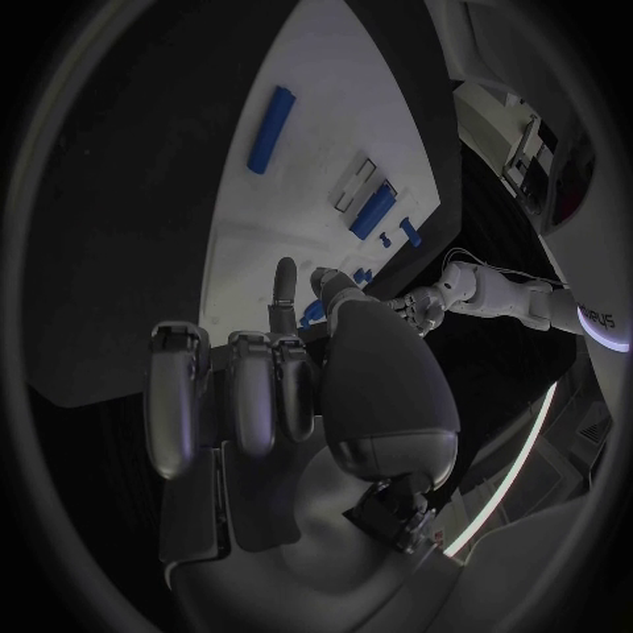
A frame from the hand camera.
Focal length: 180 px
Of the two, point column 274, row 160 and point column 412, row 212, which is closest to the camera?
Point column 274, row 160
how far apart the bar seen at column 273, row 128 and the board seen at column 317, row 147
About 51 mm
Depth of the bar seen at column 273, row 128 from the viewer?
About 87 mm
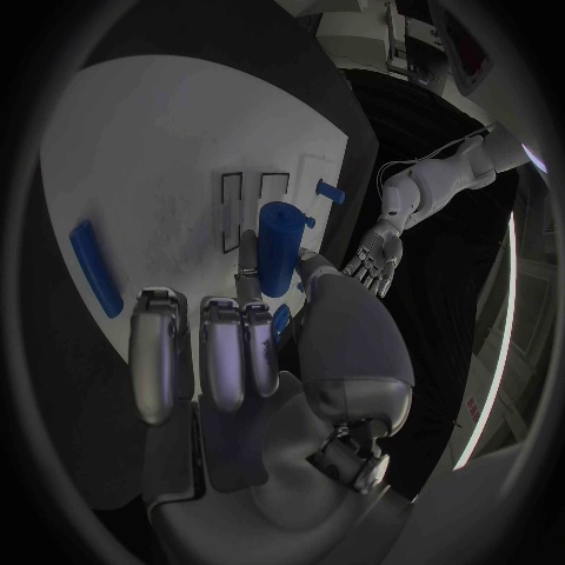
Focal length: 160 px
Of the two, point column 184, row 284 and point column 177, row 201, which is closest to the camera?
Point column 177, row 201
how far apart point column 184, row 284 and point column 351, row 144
About 374 mm
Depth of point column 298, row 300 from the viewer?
About 407 mm
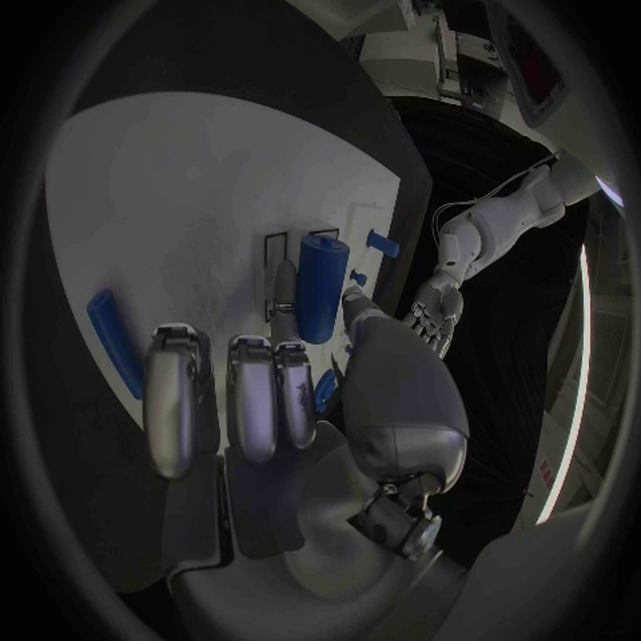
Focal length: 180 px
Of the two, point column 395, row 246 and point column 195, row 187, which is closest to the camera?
Point column 195, row 187
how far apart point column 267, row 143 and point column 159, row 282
About 91 mm
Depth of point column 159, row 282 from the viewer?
About 73 mm
